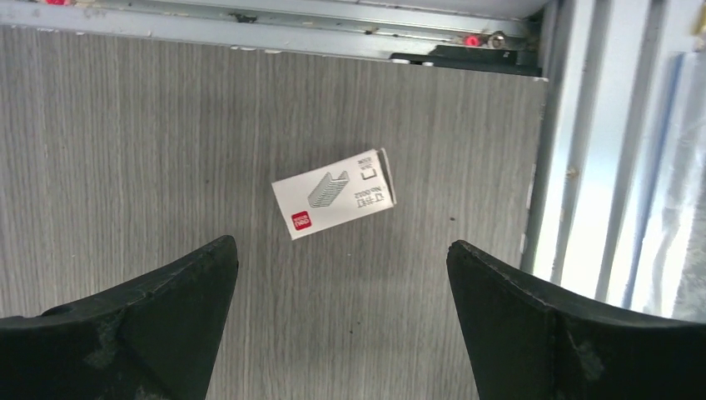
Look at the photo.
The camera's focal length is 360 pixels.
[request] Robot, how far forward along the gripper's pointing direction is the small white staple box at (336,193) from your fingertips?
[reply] 3.6 centimeters
